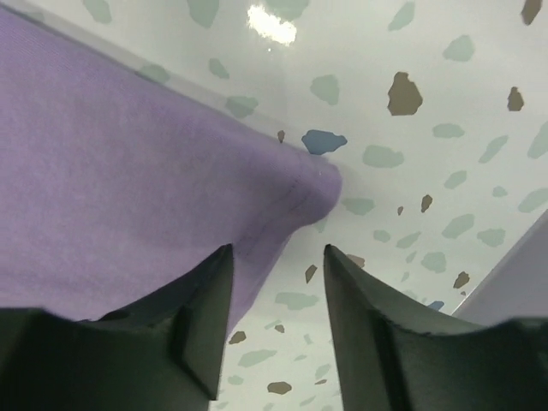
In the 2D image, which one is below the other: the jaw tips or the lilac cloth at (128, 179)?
In the 2D image, the jaw tips are below the lilac cloth at (128, 179).
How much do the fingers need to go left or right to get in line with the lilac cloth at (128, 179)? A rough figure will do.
From here, 6 centimeters to the left.
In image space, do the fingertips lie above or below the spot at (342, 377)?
The fingertips appear above the spot at (342, 377) in the image.
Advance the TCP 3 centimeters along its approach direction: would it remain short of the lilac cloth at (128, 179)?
No.
